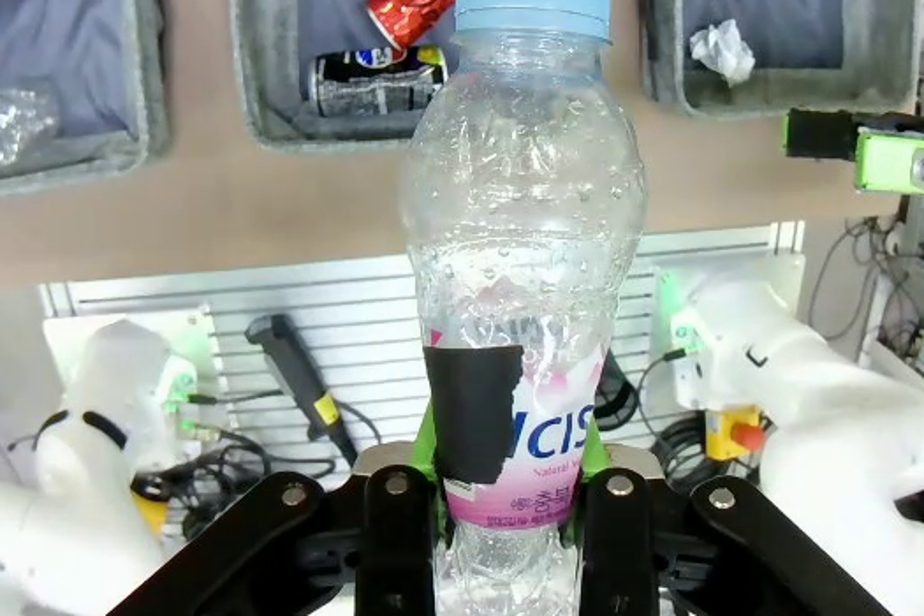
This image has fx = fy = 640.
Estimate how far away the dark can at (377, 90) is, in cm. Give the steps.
True span ≈ 5.3 cm
Edge pixels: (376, 50), (379, 113)
Span in pixels = √((379 - 376)² + (113 - 50)²) = 63 px
Distance from the camera = focal length × true span / span in pixels = 640 × 5.3 / 63 = 53.8 cm
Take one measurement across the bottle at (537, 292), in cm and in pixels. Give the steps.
True span ≈ 3.6 cm
Edge pixels: (418, 292), (616, 292)
Span in pixels = 616 - 418 = 198 px
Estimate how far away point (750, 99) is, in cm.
57.1
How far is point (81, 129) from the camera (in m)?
0.51
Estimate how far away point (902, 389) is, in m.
0.56
